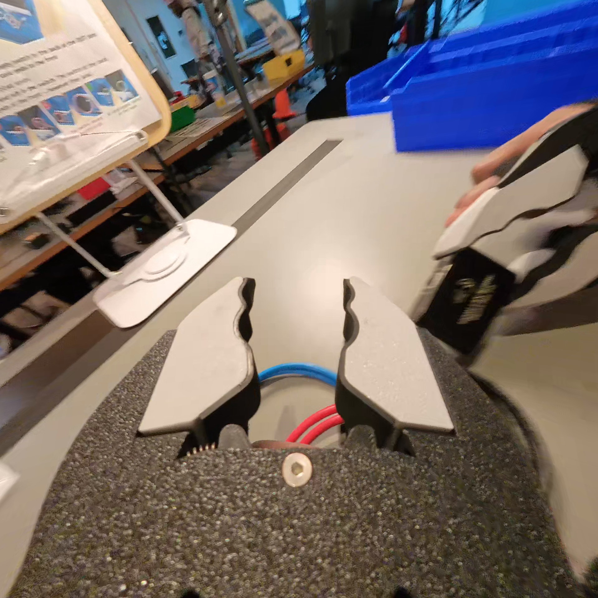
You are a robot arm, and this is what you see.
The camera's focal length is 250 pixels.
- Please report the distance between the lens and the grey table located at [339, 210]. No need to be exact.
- The camera is 15 in from the grey table located at [339, 210].
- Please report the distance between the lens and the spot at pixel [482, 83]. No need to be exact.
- The camera is 13 in from the spot at pixel [482, 83].
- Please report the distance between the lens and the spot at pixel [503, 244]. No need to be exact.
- The camera is 10 in from the spot at pixel [503, 244].
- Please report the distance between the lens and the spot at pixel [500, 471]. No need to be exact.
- The camera is 2 in from the spot at pixel [500, 471].
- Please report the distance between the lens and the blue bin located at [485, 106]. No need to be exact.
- The camera is 13 in from the blue bin located at [485, 106].
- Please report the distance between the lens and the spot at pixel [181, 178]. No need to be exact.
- The camera is 135 in from the spot at pixel [181, 178].
